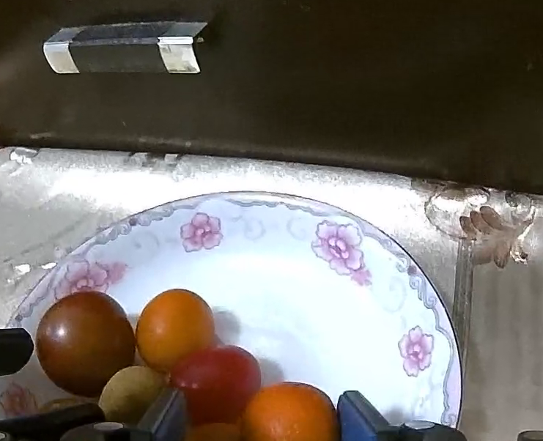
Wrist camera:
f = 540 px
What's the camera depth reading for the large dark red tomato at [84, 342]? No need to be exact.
186 millimetres
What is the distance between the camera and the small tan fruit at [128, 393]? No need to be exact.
180 millimetres
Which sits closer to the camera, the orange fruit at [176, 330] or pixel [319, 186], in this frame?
the orange fruit at [176, 330]
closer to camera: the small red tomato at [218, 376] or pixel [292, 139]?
the small red tomato at [218, 376]
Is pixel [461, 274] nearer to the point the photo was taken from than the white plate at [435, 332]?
nope
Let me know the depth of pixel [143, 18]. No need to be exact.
251 millimetres
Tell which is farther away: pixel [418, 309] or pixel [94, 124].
pixel [94, 124]
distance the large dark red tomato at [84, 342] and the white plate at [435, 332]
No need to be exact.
125 millimetres
